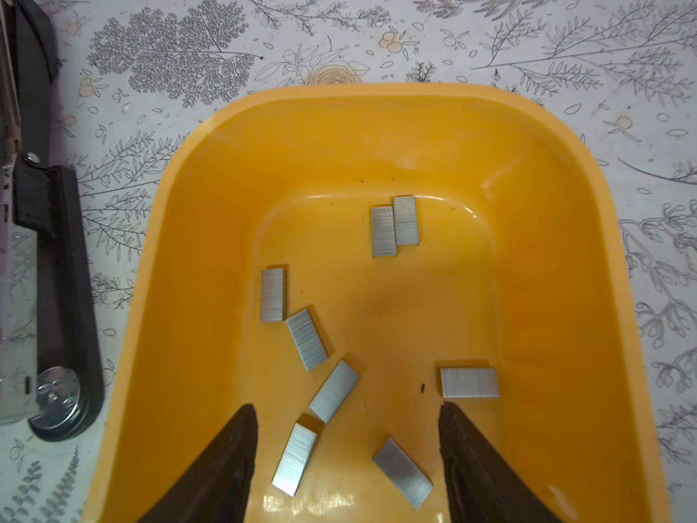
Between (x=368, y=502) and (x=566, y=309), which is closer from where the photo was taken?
(x=566, y=309)

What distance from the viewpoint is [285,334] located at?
0.160m

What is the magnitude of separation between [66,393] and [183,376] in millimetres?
88

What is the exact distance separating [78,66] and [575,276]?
1.090 ft

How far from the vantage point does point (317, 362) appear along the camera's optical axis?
15.4 cm

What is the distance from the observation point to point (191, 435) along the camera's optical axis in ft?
0.408

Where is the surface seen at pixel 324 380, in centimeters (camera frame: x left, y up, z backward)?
(1.2, -5.7, -15.4)

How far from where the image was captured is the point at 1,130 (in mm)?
170

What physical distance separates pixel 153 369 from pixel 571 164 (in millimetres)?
164

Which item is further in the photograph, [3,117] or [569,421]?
[3,117]

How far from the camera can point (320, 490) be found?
144mm

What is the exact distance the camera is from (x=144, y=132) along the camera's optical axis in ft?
0.646

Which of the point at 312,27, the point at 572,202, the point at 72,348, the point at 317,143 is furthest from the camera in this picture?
the point at 312,27

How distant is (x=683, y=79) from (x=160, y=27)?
354 millimetres

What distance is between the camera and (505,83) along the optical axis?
185 mm

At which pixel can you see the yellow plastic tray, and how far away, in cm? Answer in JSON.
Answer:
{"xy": [570, 227], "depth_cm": 11.0}

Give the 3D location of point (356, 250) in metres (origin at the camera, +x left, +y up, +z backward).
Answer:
(-0.005, 0.006, -0.168)

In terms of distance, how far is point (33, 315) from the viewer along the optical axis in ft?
0.492
